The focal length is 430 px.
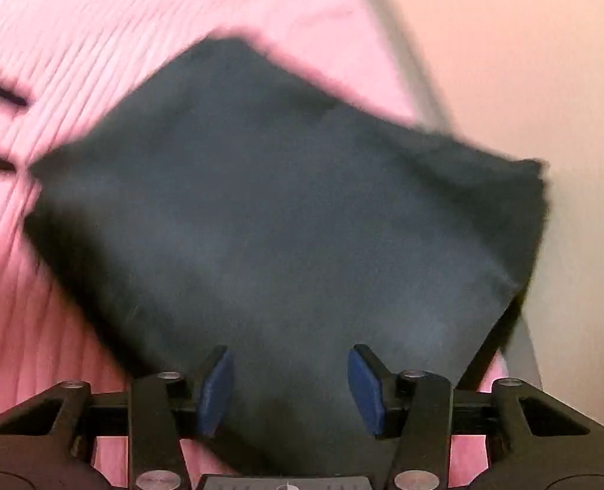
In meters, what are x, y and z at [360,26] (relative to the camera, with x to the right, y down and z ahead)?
(0.094, -0.340, 0.623)

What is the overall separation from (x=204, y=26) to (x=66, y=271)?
1.368 ft

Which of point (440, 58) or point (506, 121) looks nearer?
point (506, 121)

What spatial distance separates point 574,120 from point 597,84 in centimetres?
3.9

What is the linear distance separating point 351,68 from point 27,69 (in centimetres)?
42.7

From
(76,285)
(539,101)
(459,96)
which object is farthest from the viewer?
(459,96)

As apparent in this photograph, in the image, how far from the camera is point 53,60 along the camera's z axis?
470 mm

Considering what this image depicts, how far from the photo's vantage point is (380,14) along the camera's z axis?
2.227 ft

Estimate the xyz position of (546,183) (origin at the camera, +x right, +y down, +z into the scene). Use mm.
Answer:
(212, -54, 337)

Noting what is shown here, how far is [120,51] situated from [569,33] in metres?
0.508

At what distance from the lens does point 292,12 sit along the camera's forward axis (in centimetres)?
59.5

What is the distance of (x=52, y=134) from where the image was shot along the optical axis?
379mm

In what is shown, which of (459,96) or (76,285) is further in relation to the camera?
(459,96)

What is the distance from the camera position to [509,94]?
39.9 cm

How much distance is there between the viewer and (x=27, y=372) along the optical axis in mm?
235

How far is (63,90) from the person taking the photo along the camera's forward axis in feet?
1.404

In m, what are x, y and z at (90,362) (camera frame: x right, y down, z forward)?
(-0.134, 0.075, 0.250)

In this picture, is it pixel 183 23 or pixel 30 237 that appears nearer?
pixel 30 237

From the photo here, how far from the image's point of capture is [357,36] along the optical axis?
0.597m

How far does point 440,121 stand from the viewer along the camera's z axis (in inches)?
20.93

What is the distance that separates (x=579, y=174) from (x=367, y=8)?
53.1 cm

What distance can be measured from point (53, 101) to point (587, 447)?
0.517m

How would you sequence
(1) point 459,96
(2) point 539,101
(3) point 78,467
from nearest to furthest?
(3) point 78,467 → (2) point 539,101 → (1) point 459,96
